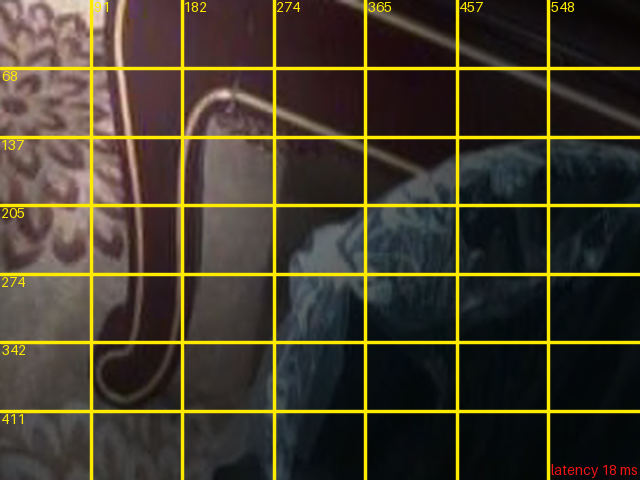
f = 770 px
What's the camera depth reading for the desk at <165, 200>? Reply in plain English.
Somewhere near 68.5cm.
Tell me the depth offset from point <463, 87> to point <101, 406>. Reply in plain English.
Approximately 15.8cm.
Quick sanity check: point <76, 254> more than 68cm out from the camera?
yes
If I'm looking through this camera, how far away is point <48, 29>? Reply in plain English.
About 123.6cm from the camera.
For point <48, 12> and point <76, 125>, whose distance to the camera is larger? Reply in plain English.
point <48, 12>
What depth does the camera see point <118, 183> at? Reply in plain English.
Estimated at 104.2cm.
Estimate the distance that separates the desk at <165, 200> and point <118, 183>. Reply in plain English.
About 38.6cm, straight-line.
